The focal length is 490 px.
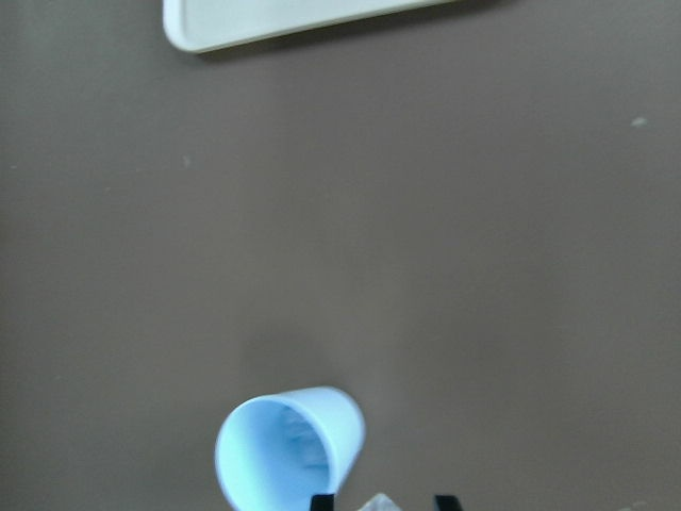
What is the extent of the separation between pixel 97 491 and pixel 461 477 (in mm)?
318

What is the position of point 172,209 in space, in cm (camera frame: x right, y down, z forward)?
(-14.4, -3.8, 42.0)

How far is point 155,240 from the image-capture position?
0.424 m

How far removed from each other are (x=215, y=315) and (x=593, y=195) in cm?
28.9

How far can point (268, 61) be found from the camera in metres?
0.396

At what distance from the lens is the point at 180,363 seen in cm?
40.8

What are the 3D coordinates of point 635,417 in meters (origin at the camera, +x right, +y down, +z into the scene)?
(0.176, 0.098, 0.293)

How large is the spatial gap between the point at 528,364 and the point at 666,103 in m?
0.181

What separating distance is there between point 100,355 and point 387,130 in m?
0.317

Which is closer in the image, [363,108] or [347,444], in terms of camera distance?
[347,444]

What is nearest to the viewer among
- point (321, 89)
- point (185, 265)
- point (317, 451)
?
point (317, 451)

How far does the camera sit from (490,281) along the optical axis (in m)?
0.327

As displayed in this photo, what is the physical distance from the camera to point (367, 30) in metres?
0.367

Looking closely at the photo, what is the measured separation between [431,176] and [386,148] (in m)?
0.039

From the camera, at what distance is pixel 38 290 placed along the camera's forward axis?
0.469 m

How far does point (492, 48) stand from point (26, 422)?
51.9 cm

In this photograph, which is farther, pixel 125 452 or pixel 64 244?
pixel 64 244

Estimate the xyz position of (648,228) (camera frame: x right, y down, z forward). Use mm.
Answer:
(185, -15, 297)

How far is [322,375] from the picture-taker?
1.196ft

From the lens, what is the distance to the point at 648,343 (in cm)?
29.3

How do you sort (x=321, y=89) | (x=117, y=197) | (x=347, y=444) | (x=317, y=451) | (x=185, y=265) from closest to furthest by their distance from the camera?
(x=347, y=444) → (x=317, y=451) → (x=321, y=89) → (x=185, y=265) → (x=117, y=197)

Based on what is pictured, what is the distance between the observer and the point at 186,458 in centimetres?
40.1

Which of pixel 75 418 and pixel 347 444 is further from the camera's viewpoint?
pixel 75 418
